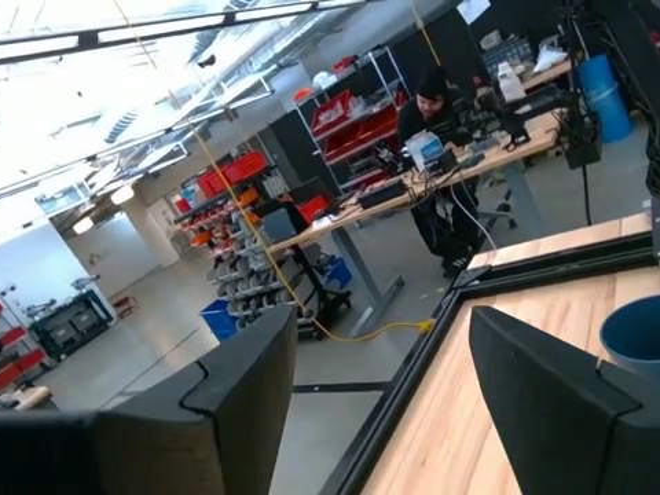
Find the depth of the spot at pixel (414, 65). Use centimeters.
506.2 cm
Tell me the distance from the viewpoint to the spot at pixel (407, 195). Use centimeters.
238.1 cm
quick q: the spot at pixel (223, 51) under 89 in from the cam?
nope
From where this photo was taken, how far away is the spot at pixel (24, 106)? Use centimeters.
438.3 cm
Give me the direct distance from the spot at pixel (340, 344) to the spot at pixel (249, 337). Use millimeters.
3151 mm
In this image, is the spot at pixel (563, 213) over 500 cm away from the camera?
nope
